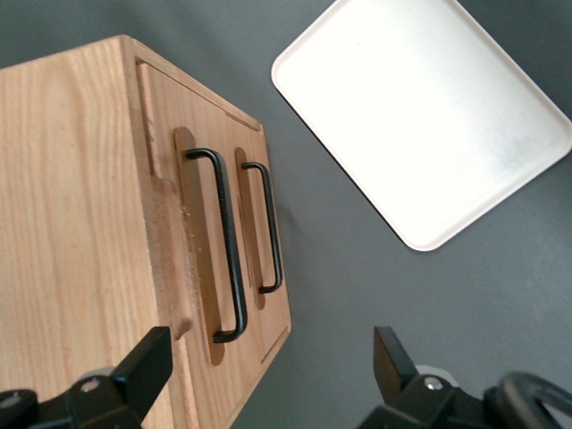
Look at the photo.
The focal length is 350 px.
the spot at pixel (523, 305) distance from lens	19 inches
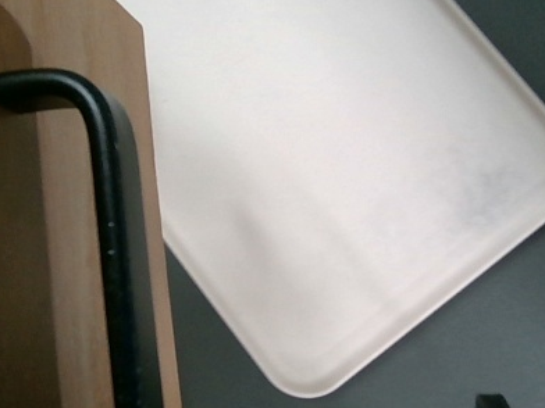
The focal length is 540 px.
the spot at pixel (374, 208) distance from lens	15 inches
